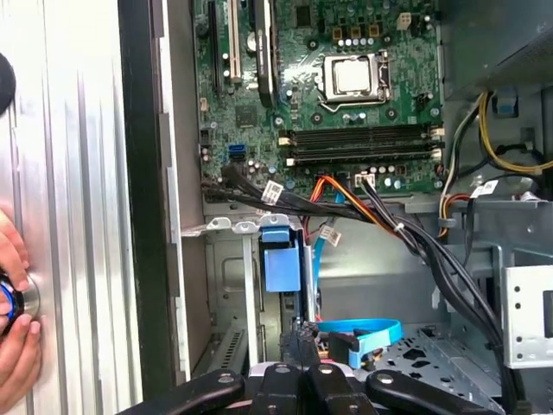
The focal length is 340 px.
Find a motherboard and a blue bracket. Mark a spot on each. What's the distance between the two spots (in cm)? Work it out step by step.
Motherboard: at (315, 88), depth ≈ 34.5 cm
Blue bracket: at (281, 259), depth ≈ 21.0 cm
Gap in the image plane ≈ 15.8 cm
Depth gap = 34.5 - 21.0 = 13.5 cm
Distance = √(gap in the image plane² + depth gap²) = √(15.8² + 13.5²) = 20.8 cm
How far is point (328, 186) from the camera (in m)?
0.341
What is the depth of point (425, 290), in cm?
36.3
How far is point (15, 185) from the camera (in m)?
0.376
